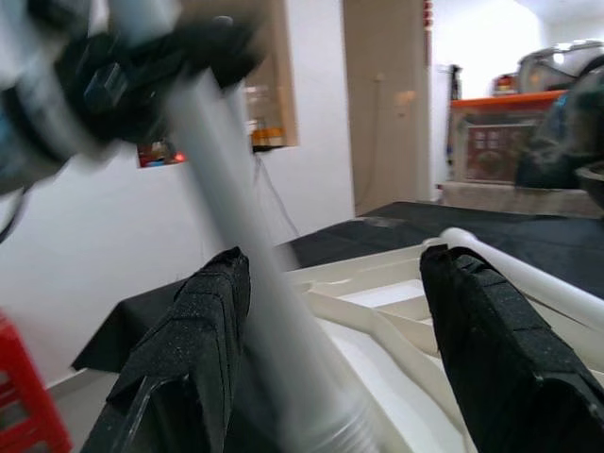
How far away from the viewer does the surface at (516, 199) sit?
118 centimeters
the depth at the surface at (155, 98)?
18 centimeters
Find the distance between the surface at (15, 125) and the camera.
19 centimeters
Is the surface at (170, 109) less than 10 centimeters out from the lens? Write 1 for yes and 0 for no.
0
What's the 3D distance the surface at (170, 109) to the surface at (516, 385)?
18 centimeters
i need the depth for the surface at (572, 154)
110 centimeters
